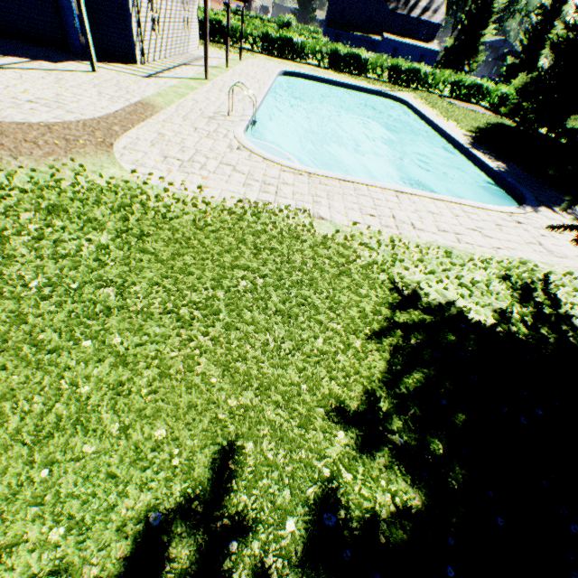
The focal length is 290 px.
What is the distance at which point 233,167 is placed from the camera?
280 inches

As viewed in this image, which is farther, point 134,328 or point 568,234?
point 568,234

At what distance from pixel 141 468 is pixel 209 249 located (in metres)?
3.05

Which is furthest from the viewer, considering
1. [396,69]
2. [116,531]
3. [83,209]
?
[396,69]

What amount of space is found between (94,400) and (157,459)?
32.3 inches

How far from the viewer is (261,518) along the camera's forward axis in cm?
222

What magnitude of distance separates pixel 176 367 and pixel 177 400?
14.3 inches

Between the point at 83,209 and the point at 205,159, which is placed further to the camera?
the point at 205,159

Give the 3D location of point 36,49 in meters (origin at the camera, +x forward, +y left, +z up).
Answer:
(12.36, 10.80, 10.25)

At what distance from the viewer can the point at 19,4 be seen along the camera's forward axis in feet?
40.7

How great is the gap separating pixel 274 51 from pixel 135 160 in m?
32.0

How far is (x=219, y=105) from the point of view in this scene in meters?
11.1

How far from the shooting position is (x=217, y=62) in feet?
60.9

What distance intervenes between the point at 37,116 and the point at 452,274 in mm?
10278

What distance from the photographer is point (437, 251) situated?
5.83 meters

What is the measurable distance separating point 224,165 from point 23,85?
24.0ft

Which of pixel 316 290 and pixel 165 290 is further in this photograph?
pixel 316 290

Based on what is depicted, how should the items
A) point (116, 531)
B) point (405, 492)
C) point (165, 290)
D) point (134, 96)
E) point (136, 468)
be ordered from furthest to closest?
point (134, 96)
point (165, 290)
point (405, 492)
point (136, 468)
point (116, 531)

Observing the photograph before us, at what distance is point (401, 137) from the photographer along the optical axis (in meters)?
21.6

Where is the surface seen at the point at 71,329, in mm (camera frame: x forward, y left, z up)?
(3105, 2334, -432)

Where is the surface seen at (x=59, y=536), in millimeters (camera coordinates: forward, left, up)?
(1966, 1563, -1680)

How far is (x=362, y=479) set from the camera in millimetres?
2613

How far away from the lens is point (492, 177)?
11.6 meters
